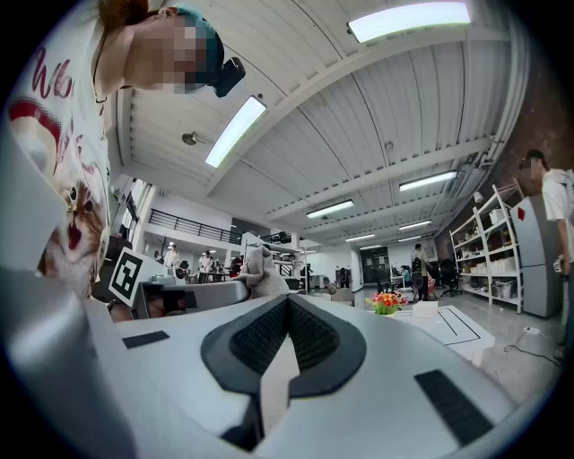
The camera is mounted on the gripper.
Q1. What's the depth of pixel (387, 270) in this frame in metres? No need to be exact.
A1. 5.3 metres

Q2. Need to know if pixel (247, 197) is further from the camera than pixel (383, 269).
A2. no

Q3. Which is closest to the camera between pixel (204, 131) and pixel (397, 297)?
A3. pixel (397, 297)

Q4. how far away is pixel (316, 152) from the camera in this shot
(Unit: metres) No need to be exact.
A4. 2.0 metres

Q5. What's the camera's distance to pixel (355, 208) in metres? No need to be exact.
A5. 3.8 metres

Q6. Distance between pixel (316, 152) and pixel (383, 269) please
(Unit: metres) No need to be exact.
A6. 6.0 metres

